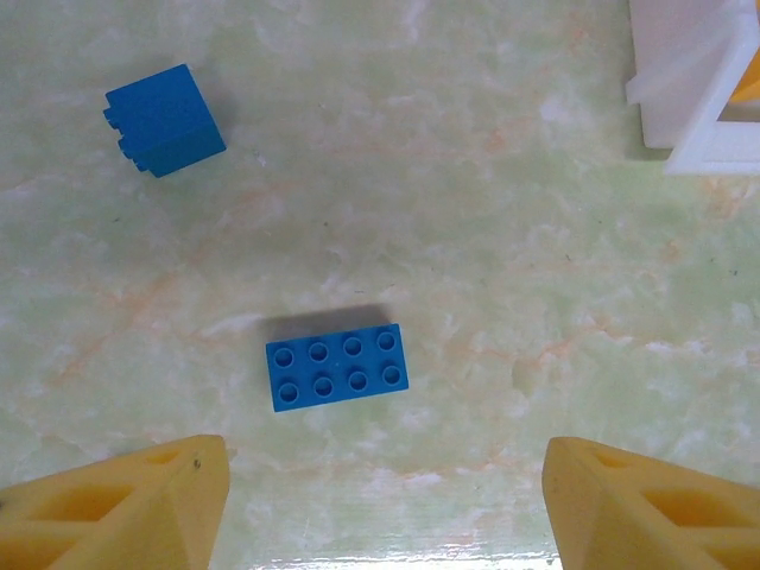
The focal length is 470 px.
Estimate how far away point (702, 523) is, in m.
0.069
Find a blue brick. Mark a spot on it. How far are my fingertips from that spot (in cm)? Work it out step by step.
Where the fingertips would meet: at (385, 430), depth ≈ 9.5 cm
Blue brick: at (339, 368), depth ≈ 21.9 cm
Ahead = object depth − fingertip depth = 21.9 − 9.5 = 12.4 cm
Right of the fingertips ≈ -2.0 cm
Down from the fingertips ≈ 1.0 cm
Distance = √(ahead² + right² + down²) = √(12.4² + (-2.0)² + 1.0²) = 12.6 cm
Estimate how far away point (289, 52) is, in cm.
25.6
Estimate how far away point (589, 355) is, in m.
0.257
